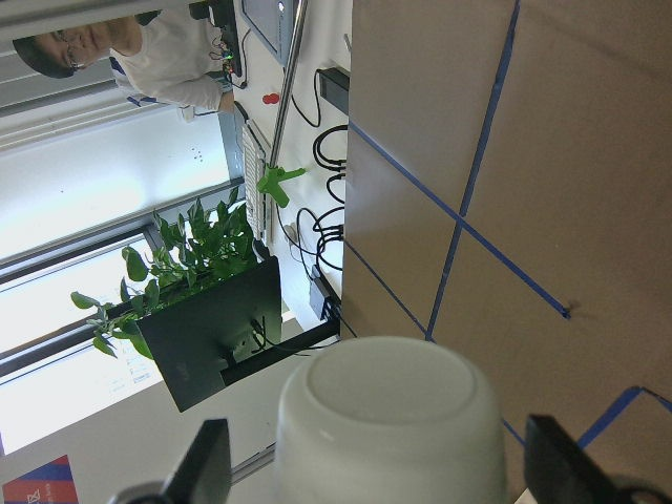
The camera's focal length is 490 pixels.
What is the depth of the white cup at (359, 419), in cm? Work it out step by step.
True span ~ 5.6 cm
Opposite edges: (278, 419), (500, 419)
Span in the image = 500 - 278 = 222 px
Depth = focal length * true span / span in the image = 490 * 5.6 / 222 = 12.4 cm
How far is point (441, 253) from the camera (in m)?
0.624
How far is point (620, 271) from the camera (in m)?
0.407
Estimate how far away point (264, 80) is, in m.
1.094
